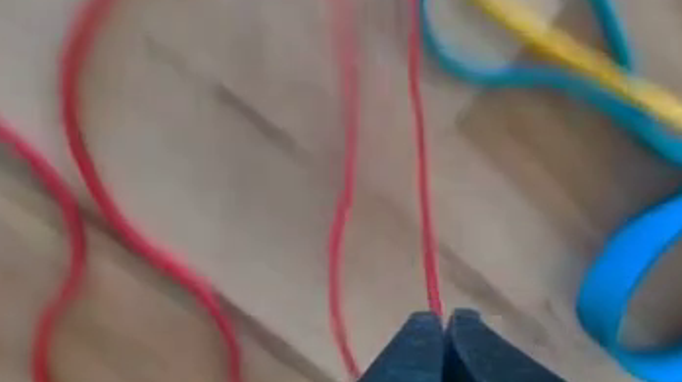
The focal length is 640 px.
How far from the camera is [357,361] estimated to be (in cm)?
13.1

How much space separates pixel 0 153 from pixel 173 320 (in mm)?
43

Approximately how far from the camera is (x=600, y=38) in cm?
11.7

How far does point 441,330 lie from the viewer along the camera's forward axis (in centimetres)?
9.4

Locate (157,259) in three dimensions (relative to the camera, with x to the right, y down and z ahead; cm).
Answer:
(-3.4, 1.3, 12.2)

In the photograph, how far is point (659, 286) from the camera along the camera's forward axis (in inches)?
5.20

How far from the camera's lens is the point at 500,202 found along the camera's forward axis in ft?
0.409

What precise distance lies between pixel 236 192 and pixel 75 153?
0.029 m

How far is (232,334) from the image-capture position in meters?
0.127

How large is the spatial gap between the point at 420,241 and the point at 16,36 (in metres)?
0.079

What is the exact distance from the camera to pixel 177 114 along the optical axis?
0.380 ft

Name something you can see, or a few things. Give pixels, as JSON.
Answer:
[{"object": "red rubber band", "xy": [422, 171]}]

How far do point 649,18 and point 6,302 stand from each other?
132mm

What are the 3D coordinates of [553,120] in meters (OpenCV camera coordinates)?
(0.041, -0.014, 0.121)

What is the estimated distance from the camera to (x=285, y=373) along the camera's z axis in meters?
0.131
